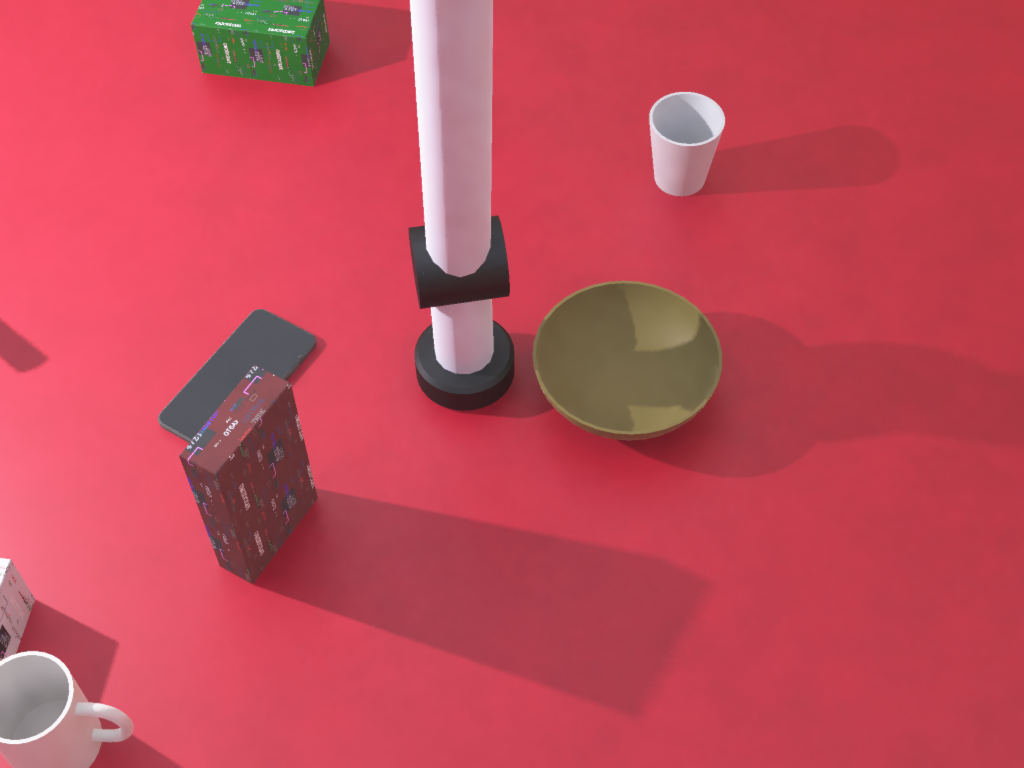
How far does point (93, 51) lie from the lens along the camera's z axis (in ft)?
5.359

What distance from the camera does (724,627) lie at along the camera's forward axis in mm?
1227

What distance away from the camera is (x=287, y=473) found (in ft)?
4.003

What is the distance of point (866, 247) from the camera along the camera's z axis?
57.52 inches

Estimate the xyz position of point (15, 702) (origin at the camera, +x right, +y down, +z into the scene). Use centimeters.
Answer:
(-39.3, 25.2, 116.1)

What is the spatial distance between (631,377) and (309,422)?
0.301 m

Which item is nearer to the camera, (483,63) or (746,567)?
(483,63)

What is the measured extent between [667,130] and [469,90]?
21.35 inches

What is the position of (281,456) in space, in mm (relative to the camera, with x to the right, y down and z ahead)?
(-188, 59, 1195)

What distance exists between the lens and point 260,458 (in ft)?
3.812

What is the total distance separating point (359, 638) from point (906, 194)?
2.375 feet

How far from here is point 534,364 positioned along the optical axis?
4.337ft

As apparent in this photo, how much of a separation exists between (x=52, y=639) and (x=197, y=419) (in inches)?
9.27

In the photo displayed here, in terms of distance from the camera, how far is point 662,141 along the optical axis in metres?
1.436

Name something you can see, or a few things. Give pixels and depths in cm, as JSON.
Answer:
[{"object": "phone", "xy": [231, 364], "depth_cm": 137.6}, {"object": "box", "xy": [251, 473], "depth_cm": 115.9}]

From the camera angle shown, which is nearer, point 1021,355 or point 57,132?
point 1021,355

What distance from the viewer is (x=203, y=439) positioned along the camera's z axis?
44.20 inches

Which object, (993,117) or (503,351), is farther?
(993,117)
